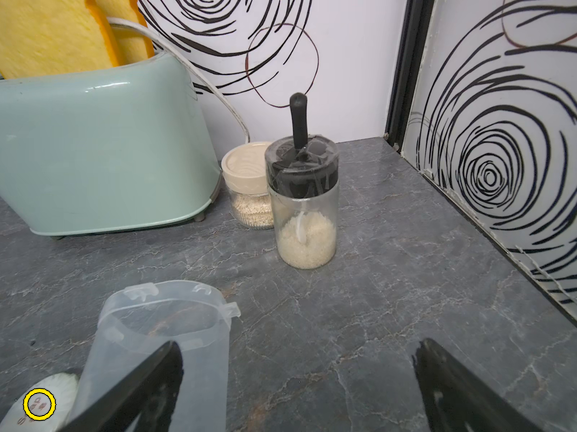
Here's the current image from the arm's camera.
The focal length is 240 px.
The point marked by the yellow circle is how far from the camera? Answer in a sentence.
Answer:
Measured from the camera, the point marked by the yellow circle is 0.166 m away.
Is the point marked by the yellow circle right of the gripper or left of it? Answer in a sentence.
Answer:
The lateral correction needed for the point marked by the yellow circle is to the left.
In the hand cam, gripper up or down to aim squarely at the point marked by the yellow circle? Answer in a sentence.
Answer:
In the wrist camera frame, the gripper points at the point marked by the yellow circle by going down.
